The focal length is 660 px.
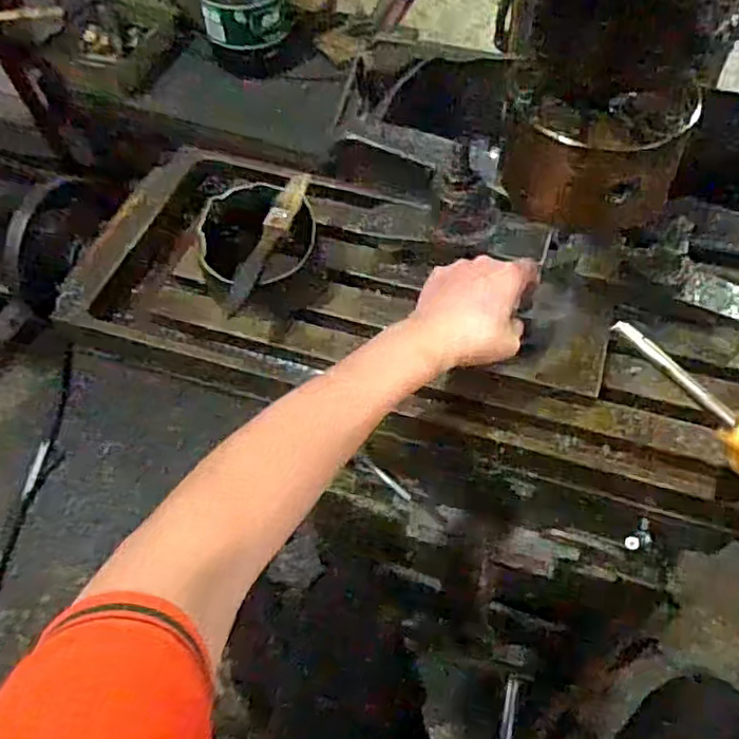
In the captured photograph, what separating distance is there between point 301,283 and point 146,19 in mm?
1333

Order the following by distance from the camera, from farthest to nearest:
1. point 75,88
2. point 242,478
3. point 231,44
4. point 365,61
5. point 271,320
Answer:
point 75,88 > point 231,44 > point 365,61 > point 271,320 > point 242,478

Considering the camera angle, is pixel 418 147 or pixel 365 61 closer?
pixel 418 147

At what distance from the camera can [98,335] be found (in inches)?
24.60

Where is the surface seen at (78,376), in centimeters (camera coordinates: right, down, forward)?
(-25.4, 0.7, 61.3)

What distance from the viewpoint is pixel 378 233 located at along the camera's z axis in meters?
0.624

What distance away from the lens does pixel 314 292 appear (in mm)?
598

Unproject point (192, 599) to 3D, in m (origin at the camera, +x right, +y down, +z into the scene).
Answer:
(-0.079, 0.104, 0.305)

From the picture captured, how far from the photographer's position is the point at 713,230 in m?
0.594

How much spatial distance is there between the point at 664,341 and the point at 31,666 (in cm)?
49.9

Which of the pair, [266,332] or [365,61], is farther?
[365,61]

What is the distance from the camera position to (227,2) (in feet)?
4.641

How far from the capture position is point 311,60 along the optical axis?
1.548 metres

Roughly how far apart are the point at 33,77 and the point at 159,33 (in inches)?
11.62

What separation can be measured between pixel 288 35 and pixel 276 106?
6.02 inches

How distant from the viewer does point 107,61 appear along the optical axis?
1658mm

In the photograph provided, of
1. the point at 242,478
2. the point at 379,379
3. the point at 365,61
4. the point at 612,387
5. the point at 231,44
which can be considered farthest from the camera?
the point at 231,44

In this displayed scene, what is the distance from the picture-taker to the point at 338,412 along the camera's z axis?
37.8 cm

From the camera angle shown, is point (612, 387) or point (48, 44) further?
point (48, 44)

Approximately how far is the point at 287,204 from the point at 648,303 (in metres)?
0.323

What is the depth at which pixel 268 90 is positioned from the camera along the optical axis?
5.094ft

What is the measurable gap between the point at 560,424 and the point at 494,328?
12.6cm

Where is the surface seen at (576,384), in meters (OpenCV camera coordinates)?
(0.169, 0.013, 0.521)
